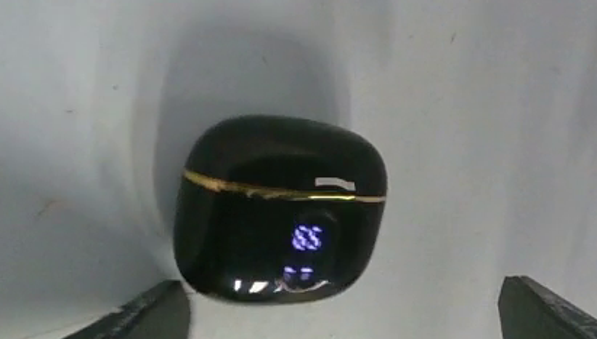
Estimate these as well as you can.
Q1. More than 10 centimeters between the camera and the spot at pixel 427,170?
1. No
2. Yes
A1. 2.

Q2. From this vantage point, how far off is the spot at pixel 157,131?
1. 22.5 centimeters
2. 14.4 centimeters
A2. 2.

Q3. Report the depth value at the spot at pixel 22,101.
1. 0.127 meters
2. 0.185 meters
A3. 1.

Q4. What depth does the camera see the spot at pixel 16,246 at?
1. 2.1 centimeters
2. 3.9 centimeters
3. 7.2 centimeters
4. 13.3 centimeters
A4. 4.

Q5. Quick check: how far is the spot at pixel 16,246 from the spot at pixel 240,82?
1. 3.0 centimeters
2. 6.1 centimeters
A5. 2.

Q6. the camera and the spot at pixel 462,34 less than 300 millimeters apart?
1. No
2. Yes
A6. 2.

